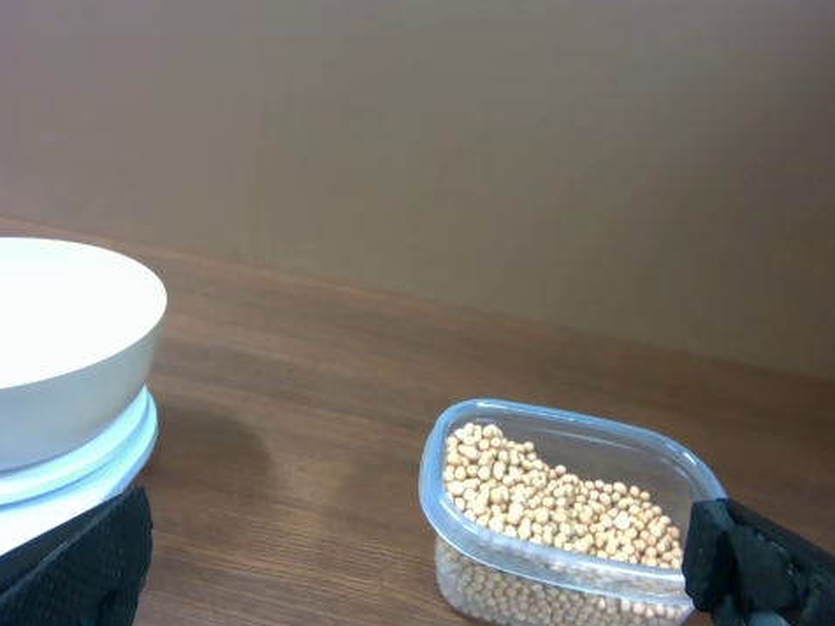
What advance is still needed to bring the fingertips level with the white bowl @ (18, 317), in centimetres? 25.1 centimetres
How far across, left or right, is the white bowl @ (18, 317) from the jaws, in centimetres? 26.1 centimetres left
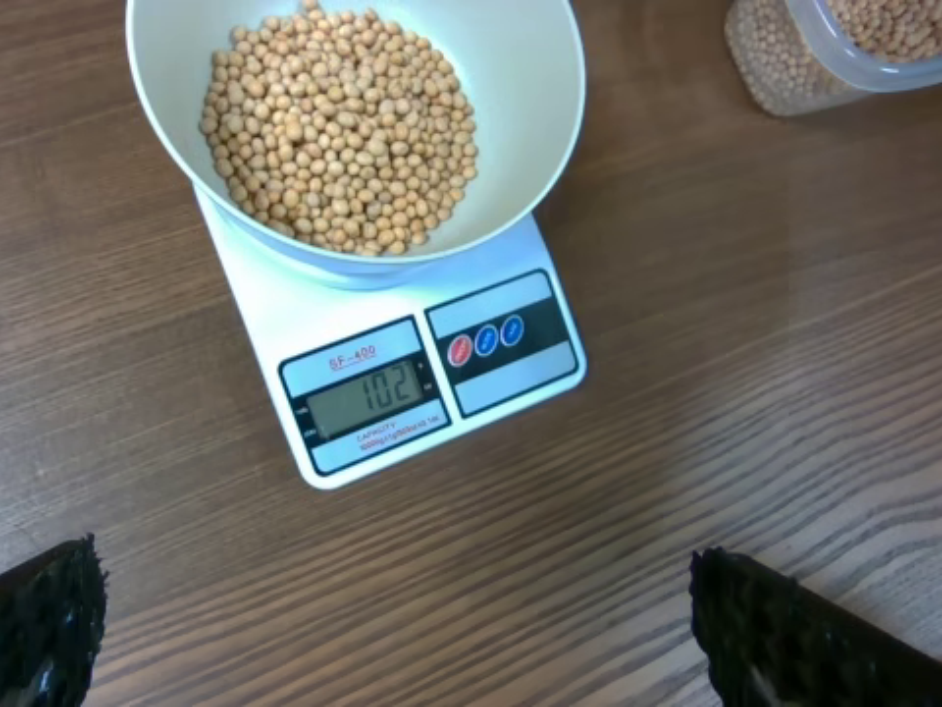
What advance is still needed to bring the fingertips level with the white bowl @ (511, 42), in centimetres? 23.8 centimetres
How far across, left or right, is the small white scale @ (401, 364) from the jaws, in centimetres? 0.6 centimetres left
